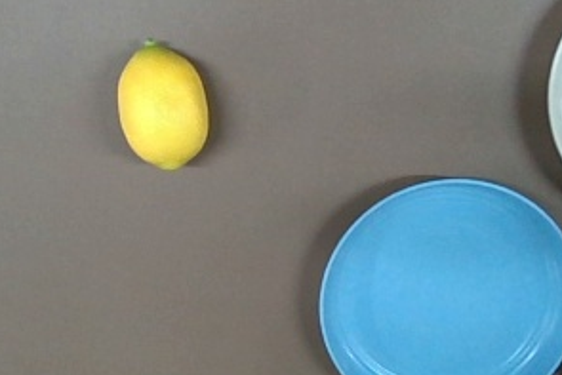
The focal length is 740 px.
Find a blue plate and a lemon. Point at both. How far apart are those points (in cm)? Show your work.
Blue plate: at (450, 290), depth ≈ 57.8 cm
Lemon: at (162, 99), depth ≈ 50.5 cm
Difference across the image ≈ 26.1 cm
Depth difference = 57.8 − 50.5 = 7.3 cm
Total distance = √(difference across the image² + depth difference²) = √(26.1² + 7.3²) = 27.1 cm
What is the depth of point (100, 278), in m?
0.595
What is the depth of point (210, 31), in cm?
55.4
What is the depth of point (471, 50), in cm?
54.9
